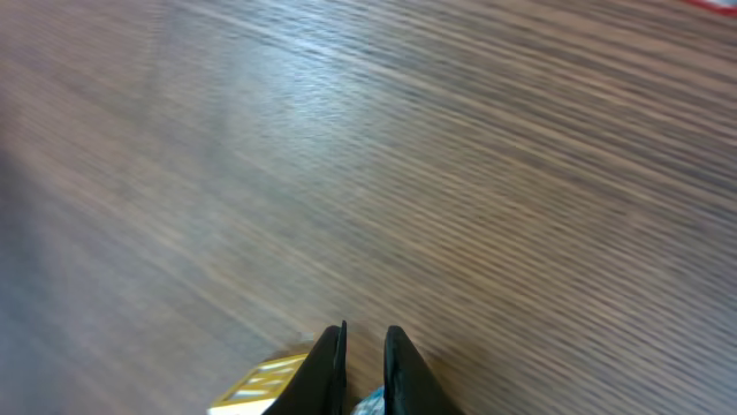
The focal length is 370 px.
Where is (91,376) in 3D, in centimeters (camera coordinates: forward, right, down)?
(18.5, -13.7, 8.5)

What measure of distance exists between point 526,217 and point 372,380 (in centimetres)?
7.8

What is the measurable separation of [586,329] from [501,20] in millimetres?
92

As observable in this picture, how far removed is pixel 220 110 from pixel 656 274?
0.149 m

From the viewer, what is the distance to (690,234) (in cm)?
9.6

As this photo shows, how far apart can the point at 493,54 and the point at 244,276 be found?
11.6cm

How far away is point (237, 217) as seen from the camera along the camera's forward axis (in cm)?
14.3

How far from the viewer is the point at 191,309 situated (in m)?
0.157

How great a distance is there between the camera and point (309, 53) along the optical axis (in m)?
0.125

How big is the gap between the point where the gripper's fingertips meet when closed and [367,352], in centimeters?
4.0

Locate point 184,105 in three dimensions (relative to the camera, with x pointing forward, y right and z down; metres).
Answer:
(0.145, -0.070, -0.039)

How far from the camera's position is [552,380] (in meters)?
0.112

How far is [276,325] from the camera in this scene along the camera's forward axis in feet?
0.470

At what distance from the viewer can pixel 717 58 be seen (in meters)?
0.090

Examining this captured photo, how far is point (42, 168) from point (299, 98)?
14.3cm

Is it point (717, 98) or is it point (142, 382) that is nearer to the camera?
point (717, 98)

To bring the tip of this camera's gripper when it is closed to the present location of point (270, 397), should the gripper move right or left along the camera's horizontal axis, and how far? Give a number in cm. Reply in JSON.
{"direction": "left", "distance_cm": 2.9}

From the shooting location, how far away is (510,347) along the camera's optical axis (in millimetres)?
115

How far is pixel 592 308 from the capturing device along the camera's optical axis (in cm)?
10.6

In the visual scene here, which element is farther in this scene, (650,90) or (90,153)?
(90,153)

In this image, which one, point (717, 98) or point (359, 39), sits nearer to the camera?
point (717, 98)

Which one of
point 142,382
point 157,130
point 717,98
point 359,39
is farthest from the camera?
point 142,382

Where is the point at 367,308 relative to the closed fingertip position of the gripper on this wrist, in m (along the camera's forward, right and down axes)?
(0.035, 0.001, 0.000)

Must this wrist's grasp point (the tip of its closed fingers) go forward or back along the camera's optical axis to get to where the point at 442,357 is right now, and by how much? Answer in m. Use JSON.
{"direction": "forward", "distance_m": 0.028}

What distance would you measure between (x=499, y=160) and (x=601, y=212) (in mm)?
31

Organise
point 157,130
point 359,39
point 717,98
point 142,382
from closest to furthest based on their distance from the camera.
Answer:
point 717,98
point 359,39
point 157,130
point 142,382

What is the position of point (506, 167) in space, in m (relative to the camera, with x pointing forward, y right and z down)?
(0.109, 0.041, -0.011)
